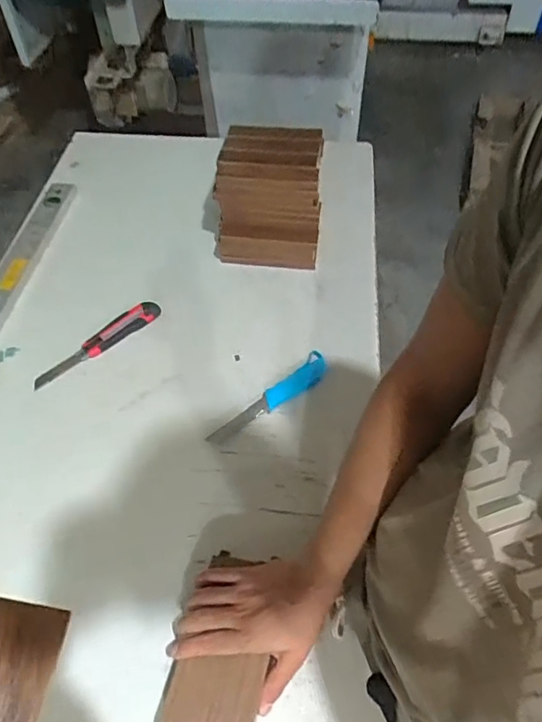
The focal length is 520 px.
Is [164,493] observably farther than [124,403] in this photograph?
No

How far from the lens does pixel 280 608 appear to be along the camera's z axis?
543 millimetres

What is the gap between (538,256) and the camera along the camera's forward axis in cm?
26.0

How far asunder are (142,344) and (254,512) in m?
0.33

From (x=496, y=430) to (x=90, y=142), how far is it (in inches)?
40.94

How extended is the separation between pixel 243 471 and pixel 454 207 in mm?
1827

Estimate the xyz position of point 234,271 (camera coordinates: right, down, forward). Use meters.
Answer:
(-0.064, -0.159, 0.923)

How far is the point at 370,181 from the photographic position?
977 millimetres

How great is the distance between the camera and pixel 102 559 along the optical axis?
65.2cm

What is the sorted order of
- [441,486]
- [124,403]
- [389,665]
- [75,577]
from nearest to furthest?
[441,486] → [389,665] → [75,577] → [124,403]

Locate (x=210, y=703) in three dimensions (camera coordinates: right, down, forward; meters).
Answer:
(-0.060, 0.343, 0.521)

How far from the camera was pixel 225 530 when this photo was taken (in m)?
0.67

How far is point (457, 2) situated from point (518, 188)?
2.40 meters

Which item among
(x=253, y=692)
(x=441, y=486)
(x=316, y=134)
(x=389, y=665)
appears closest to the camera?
(x=441, y=486)

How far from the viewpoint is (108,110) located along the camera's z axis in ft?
6.13

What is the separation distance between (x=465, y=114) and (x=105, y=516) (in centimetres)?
228.7

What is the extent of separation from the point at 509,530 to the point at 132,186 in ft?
3.39

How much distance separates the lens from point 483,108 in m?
2.03

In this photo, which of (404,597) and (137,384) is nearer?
(404,597)

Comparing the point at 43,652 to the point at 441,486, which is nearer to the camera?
the point at 43,652

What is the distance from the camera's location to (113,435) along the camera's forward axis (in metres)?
0.77

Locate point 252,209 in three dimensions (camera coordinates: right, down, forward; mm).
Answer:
(-32, -254, 871)

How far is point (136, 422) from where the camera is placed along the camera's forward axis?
30.44 inches
